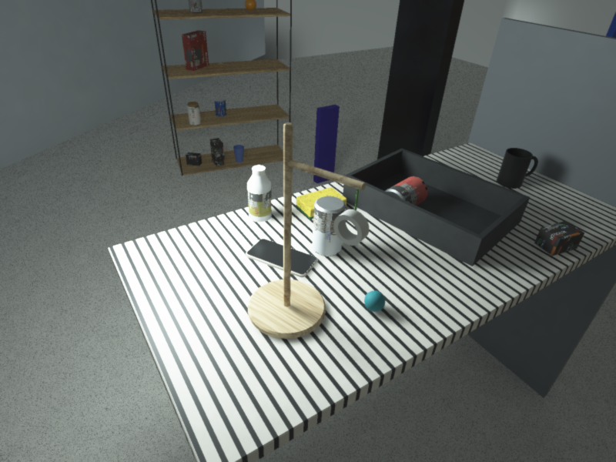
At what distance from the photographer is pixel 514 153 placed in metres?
1.237

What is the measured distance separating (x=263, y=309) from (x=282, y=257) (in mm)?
165

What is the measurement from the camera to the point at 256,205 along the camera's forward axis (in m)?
1.012

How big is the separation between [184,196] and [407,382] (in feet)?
5.703

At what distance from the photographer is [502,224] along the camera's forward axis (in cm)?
95.6

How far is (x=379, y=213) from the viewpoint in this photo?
1062mm

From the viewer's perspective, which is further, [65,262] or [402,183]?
[65,262]

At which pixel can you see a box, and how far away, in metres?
(559, 238), 0.944 metres

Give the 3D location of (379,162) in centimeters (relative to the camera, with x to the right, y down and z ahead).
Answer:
(19.8, -19.0, 117.2)

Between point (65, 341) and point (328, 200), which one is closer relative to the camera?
point (328, 200)

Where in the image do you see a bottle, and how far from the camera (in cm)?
[259, 195], 99.6 cm

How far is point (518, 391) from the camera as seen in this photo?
157.1 cm

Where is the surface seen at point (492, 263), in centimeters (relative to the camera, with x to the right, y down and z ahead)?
(41.1, 7.3, 93.7)

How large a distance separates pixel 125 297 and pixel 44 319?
12.66 inches

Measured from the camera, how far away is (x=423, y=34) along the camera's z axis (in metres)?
2.432

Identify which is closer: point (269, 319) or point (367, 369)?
point (367, 369)

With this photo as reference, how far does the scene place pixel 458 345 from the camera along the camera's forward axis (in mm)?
1741

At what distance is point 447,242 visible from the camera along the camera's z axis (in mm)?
948

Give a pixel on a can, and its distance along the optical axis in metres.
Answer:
[324,225], 0.887 metres

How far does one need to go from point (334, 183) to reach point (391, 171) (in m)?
0.177
